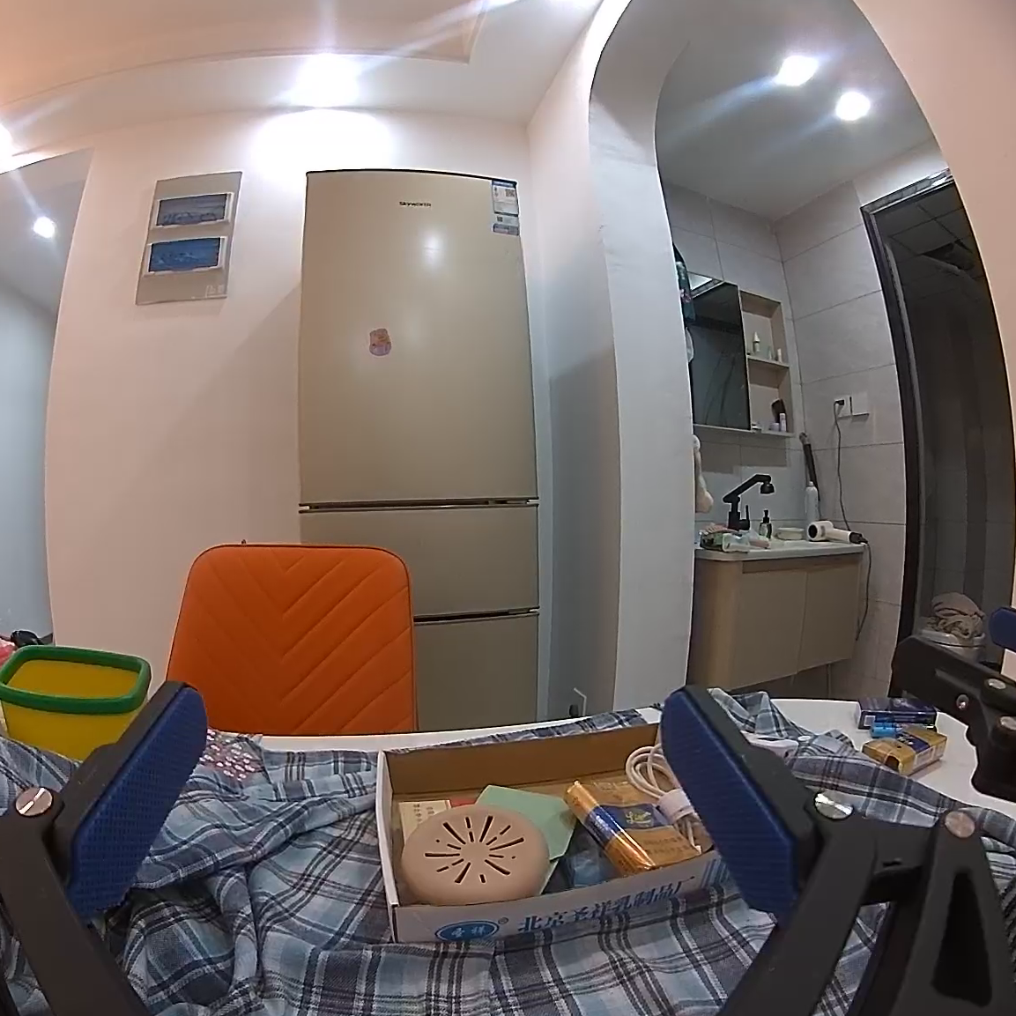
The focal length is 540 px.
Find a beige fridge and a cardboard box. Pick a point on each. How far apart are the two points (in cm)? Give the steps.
Beige fridge: pixel (414, 316), depth ≈ 112.7 cm
Cardboard box: pixel (552, 762), depth ≈ 40.3 cm
Offset across the image ≈ 66.9 cm
Depth offset = 112.7 - 40.3 = 72.4 cm
Total distance = √(offset across the image² + depth offset²) = √(66.9² + 72.4²) = 98.6 cm
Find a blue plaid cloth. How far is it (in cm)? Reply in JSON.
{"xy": [248, 929], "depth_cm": 20.1}
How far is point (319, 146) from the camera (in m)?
1.55
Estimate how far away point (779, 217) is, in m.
1.80
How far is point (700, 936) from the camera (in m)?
0.20
